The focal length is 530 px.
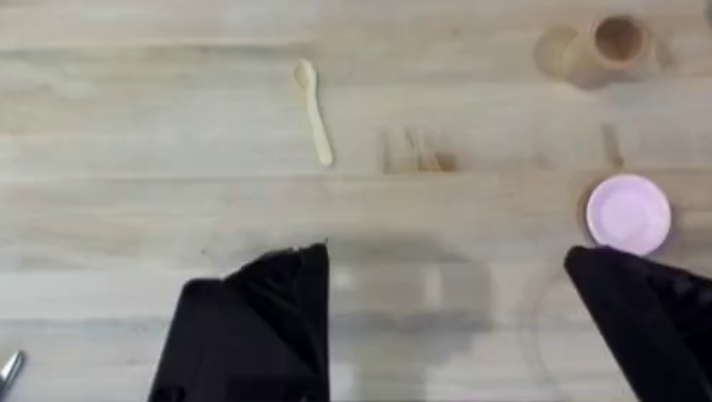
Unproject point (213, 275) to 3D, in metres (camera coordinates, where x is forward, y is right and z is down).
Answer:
(0.501, -0.139, 0.072)

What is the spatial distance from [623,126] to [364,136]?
258mm

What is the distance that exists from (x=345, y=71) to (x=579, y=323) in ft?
1.10

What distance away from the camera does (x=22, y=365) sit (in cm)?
48.2

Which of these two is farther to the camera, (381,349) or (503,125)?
(503,125)

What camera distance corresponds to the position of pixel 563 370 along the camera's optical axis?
50.6cm

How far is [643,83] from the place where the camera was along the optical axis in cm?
54.9

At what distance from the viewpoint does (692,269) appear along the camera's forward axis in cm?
52.4

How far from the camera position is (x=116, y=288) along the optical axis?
1.625 feet

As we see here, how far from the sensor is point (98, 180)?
0.51 m

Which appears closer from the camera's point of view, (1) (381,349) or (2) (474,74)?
(1) (381,349)

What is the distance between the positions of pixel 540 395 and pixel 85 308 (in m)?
0.44

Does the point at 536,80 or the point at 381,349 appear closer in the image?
the point at 381,349

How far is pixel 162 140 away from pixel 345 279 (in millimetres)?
228

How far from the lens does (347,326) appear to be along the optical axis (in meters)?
0.50

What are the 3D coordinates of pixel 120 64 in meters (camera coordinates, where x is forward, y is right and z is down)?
(0.528, -0.239, -0.138)

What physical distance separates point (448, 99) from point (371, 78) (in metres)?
0.08

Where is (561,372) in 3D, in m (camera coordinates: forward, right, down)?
(0.506, 0.195, 0.163)

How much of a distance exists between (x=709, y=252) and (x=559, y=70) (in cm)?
22.9

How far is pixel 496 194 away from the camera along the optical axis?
525mm

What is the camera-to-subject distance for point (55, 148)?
1.679 ft
